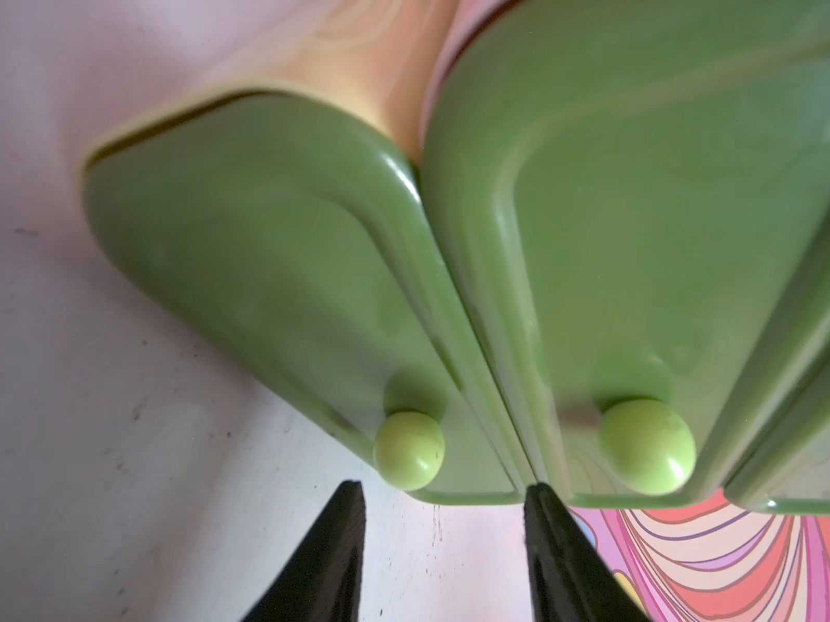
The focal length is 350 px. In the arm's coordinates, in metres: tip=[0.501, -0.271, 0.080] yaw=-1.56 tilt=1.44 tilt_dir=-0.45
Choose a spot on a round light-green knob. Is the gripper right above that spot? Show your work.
Round light-green knob: at (645, 437)
Where the gripper would land: (269, 511)
Gap right in the image: about 0.001 m
Gap up in the image: about 0.012 m
Image right, in the arm's axes = (cos(yaw), sin(yaw)) = (cos(-1.56), sin(-1.56)) = (0.011, -1.000)
Image up, in the arm's axes = (-sin(yaw), cos(yaw)) = (1.000, 0.011)
Move = gap right * image right + gap up * image up = 0.001 * (0.011, -1.000) + 0.012 * (1.000, 0.011) = (0.012, -0.001) m
New position = tip + move = (0.501, -0.271) + (0.012, -0.001) = (0.513, -0.272) m
Distance to move = sqrt(0.012^2 + (-0.001)^2) = 0.012 m
Lined up (within 0.02 m)? 0.012 < 0.02, so yes
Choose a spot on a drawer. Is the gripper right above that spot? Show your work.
Drawer: at (686, 165)
Where the gripper would land: (269, 511)
Gap right in the image: about -0.065 m, ignoring height (the point only appears right of the landing spot because of the viewpoint)
Gap up in the image: about 0.029 m
Image right, in the arm's axes = (cos(yaw), sin(yaw)) = (cos(-1.56), sin(-1.56)) = (0.011, -1.000)
Image up, in the arm's axes = (-sin(yaw), cos(yaw)) = (1.000, 0.011)
Move = gap right * image right + gap up * image up = -0.065 * (0.011, -1.000) + 0.029 * (1.000, 0.011) = (0.028, 0.065) m
New position = tip + move = (0.501, -0.271) + (0.028, 0.065) = (0.529, -0.206) m
Distance to move = sqrt(0.028^2 + 0.065^2) = 0.071 m
Lined up (within 0.02 m)? 0.071 >= 0.02, so no
